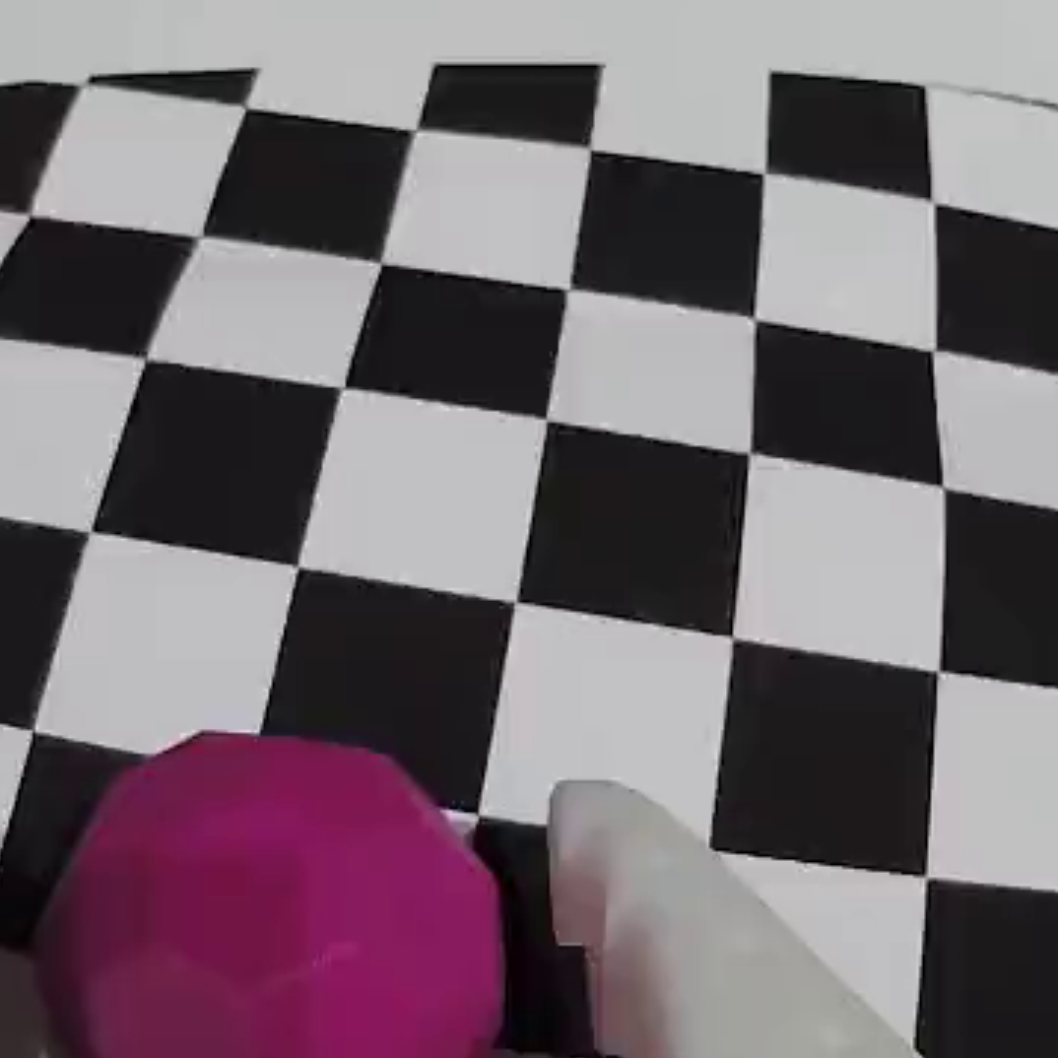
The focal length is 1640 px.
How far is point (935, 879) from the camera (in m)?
0.13
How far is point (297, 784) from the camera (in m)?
0.11
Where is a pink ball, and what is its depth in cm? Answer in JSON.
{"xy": [279, 947], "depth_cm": 10.1}
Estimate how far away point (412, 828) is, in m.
0.11
